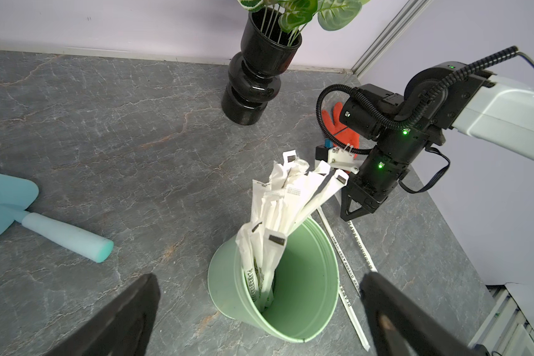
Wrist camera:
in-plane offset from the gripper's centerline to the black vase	right: 1 cm, up: 8 cm
